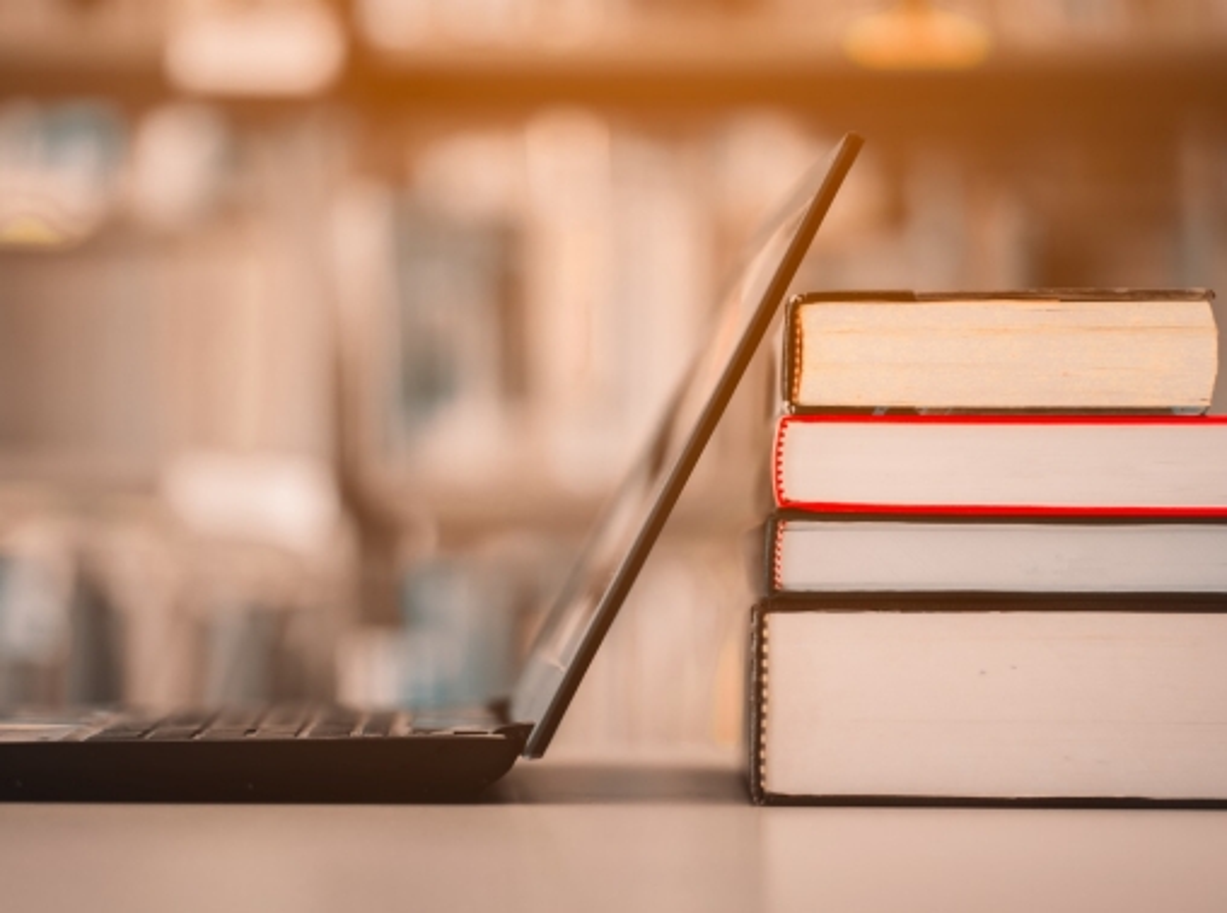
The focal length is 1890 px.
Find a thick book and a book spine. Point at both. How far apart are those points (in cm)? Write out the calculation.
Thick book: pixel (1001, 349), depth ≈ 59.3 cm
Book spine: pixel (757, 704), depth ≈ 58.8 cm
Gap in the image plane ≈ 13.5 cm
Depth gap = 59.3 - 58.8 = 0.5 cm
Straight-line distance = √(gap in the image plane² + depth gap²) = √(13.5² + 0.5²) = 13.5 cm
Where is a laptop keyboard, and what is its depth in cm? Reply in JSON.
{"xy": [259, 725], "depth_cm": 64.0}
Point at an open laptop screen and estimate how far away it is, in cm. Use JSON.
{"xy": [672, 455], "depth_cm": 65.4}
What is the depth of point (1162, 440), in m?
0.587
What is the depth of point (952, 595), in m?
0.589
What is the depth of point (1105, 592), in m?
0.590
